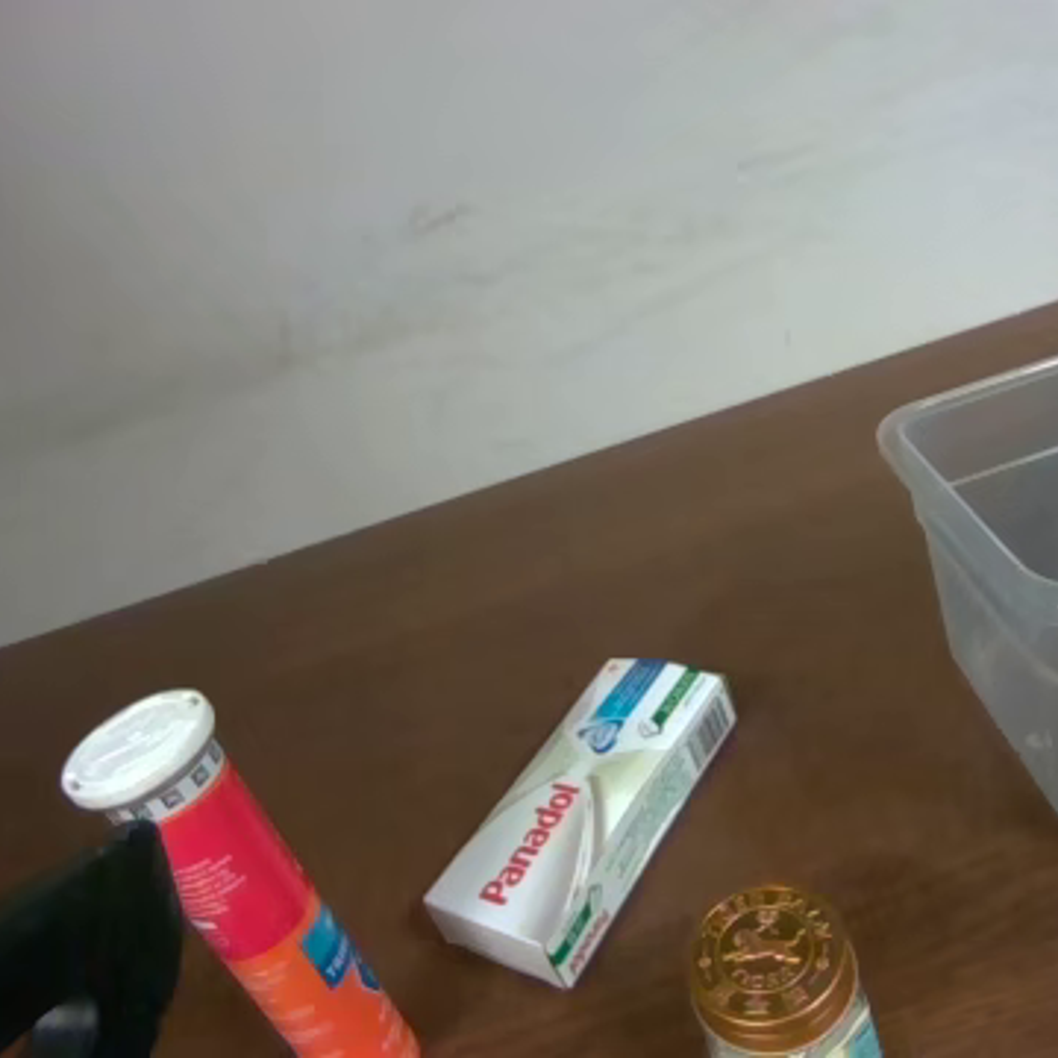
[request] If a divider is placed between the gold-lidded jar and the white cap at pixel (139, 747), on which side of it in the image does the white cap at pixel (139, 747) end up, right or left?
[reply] left
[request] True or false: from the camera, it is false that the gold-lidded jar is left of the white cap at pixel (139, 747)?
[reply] true
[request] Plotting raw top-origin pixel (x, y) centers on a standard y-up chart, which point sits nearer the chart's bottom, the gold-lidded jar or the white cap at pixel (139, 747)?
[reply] the white cap
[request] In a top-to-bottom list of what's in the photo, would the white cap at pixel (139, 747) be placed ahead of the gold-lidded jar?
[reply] yes
